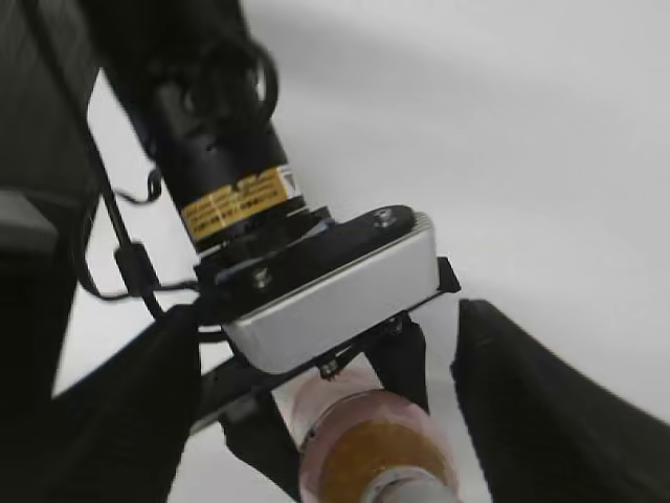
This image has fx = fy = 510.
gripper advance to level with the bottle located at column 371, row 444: 3.4 cm
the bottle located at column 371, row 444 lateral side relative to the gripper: right
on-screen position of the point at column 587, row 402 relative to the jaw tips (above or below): below
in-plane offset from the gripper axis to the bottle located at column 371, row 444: right: 1.4 cm, down: 7.0 cm
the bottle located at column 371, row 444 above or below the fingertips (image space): below
